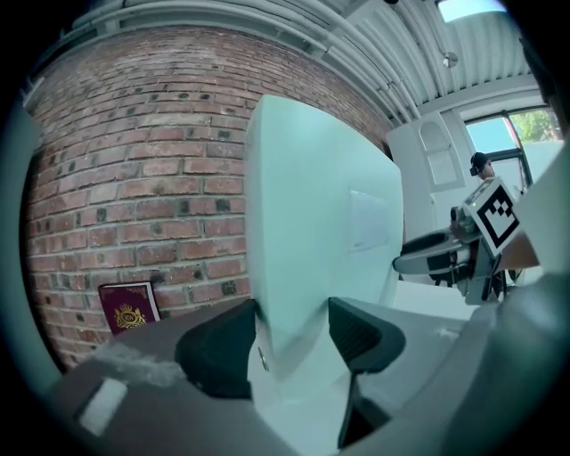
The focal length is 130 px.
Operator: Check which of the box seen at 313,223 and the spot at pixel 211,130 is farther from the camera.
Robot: the spot at pixel 211,130
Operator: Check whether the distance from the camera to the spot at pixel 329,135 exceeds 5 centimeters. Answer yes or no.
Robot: yes
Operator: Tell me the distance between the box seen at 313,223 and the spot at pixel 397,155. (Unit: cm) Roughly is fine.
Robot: about 137 centimeters
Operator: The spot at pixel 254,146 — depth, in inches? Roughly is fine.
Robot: about 3 inches
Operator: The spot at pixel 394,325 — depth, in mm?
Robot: about 41 millimeters
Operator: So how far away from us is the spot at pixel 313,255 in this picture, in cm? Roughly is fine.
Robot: about 9 centimeters
